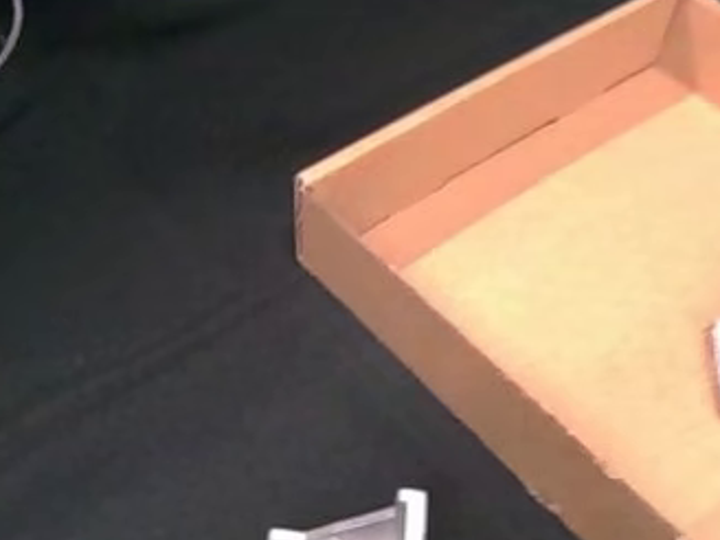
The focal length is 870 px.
**Give me the depth of the spot at pixel (110, 218).**
Approx. 31.2 centimetres

**Please identify which of the spot at pixel (130, 433) and the spot at pixel (108, 9) is nearest the camera.**
The spot at pixel (130, 433)

**What distance is the spot at pixel (670, 119) from the camera at?**
Approx. 36.9 centimetres

